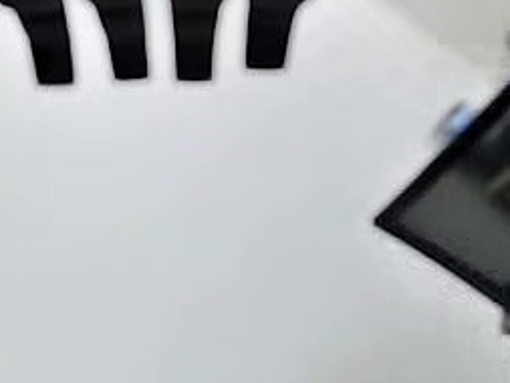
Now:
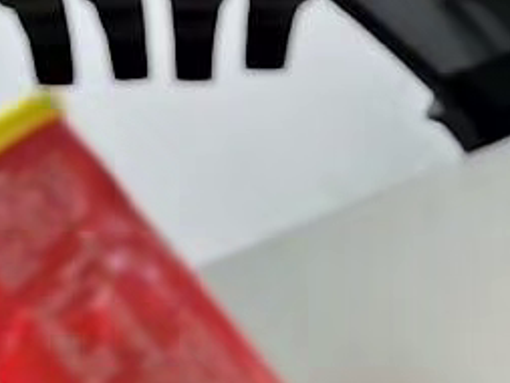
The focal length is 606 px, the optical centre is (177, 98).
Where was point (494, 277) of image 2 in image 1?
out of view
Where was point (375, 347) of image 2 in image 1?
out of view
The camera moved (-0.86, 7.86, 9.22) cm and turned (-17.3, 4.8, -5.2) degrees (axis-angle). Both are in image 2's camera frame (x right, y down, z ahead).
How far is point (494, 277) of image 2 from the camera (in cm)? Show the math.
In image 1: out of view, so can't triangulate
Depth ≈ 35.5 cm
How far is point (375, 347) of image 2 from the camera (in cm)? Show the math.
In image 1: out of view, so can't triangulate
Depth ≈ 38.8 cm
